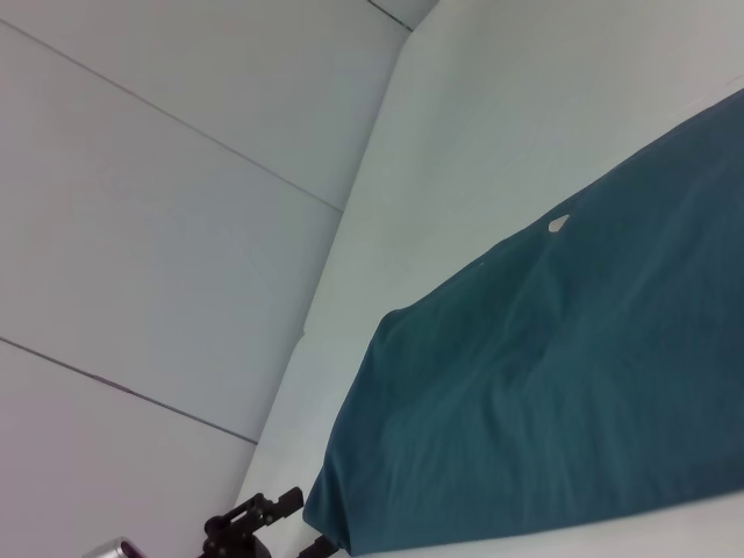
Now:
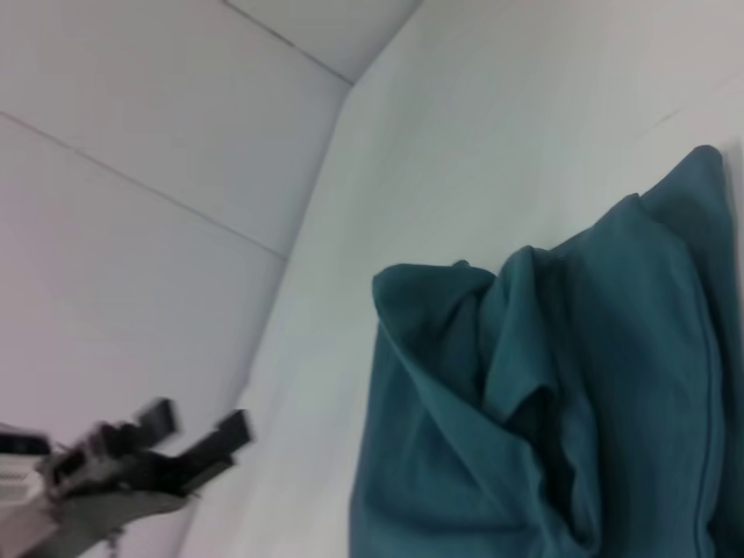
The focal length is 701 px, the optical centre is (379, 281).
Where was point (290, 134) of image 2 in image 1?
[346, 84]
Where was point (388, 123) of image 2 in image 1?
[449, 73]
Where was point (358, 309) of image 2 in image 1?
[416, 263]
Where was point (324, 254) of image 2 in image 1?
[380, 207]
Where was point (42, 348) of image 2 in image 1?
[105, 292]
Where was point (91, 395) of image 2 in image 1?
[151, 340]
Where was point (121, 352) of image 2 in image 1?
[180, 299]
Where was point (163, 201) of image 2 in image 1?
[221, 151]
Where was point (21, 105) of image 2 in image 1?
[84, 51]
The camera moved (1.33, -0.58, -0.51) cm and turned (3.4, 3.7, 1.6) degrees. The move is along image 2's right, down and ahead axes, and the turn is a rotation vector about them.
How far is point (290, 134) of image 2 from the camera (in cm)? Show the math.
Same point in image 1: (346, 84)
Lens distortion: small
Without the rotation = (346, 84) rotated by (-3.4, -3.7, -1.6) degrees = (296, 129)
Shift in x = 296 − 290 = 6 px, too small to triangulate
Depth ≈ 119.7 cm
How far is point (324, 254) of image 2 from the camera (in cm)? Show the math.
Same point in image 1: (380, 207)
Lens distortion: small
Without the rotation = (380, 207) rotated by (-3.4, -3.7, -1.6) degrees = (333, 249)
Shift in x = 333 − 324 = 9 px, too small to triangulate
Depth ≈ 95.4 cm
